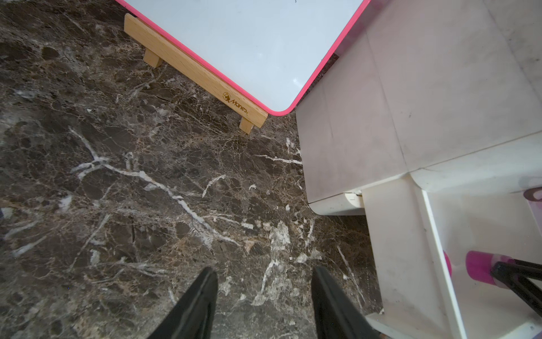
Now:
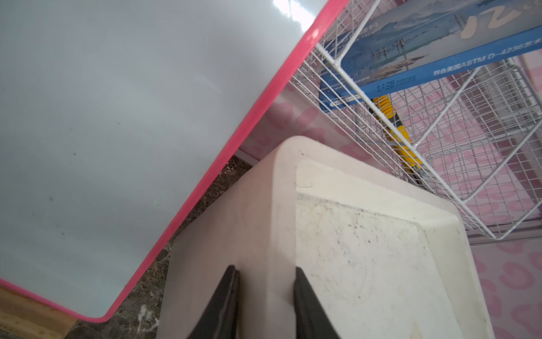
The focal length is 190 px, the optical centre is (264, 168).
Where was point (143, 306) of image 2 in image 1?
[287, 138]
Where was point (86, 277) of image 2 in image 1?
[296, 53]
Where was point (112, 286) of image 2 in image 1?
[313, 60]
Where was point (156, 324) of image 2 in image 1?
[298, 152]
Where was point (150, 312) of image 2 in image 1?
[293, 144]
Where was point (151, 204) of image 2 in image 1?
out of view
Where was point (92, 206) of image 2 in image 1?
out of view
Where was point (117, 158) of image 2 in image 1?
out of view
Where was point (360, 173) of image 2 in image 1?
out of view
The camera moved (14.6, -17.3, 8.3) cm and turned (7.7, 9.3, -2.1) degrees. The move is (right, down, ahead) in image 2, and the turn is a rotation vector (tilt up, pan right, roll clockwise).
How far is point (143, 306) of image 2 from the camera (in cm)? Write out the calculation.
In image 1: (287, 138)
Lens distortion: small, but non-square pixels can throw off triangulation
Depth: about 25.0 cm
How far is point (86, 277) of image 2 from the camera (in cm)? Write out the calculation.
In image 1: (296, 53)
Lens distortion: small, but non-square pixels can throw off triangulation
Depth: about 15.2 cm
